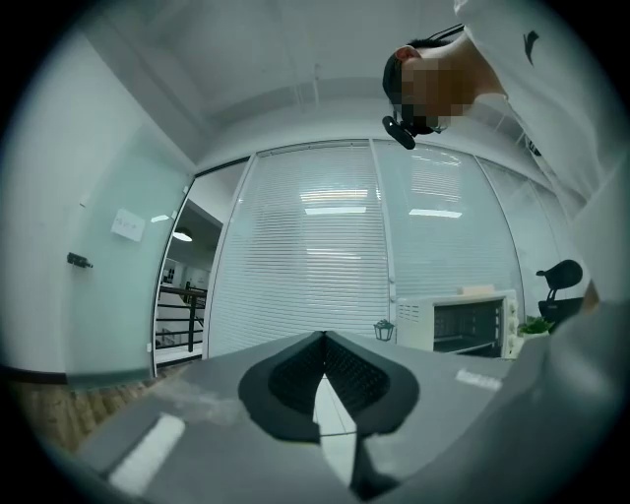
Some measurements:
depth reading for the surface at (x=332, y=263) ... 78 cm
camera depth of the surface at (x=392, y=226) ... 78 cm
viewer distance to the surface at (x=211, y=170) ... 128 cm
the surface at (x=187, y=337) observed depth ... 137 cm
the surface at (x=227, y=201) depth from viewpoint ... 195 cm
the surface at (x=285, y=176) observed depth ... 104 cm
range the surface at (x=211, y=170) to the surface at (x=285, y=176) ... 98 cm
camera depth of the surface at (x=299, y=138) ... 113 cm
